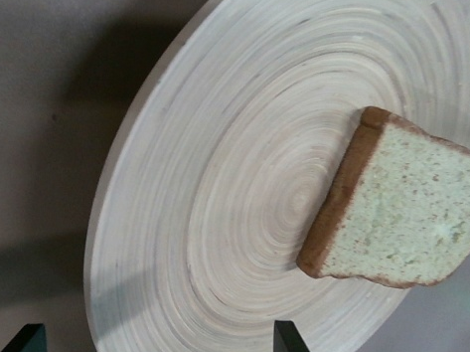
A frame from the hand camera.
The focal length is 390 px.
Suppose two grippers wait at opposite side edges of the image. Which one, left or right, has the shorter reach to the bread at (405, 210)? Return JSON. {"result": "right"}
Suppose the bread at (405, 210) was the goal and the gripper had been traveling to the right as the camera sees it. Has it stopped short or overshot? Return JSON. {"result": "stopped short"}
